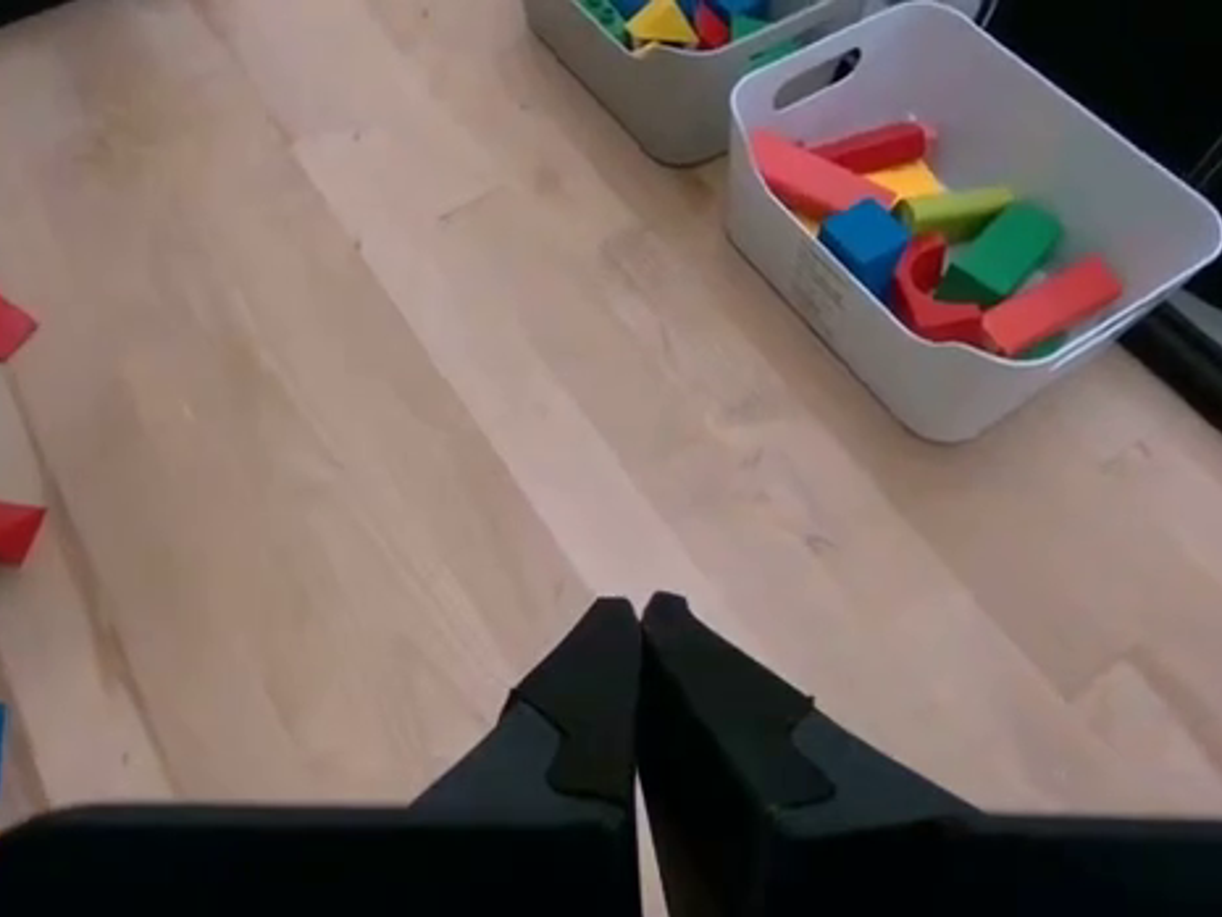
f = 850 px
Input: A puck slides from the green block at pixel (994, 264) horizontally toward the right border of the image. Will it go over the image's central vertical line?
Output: No.
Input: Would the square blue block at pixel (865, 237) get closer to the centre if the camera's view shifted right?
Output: Yes.
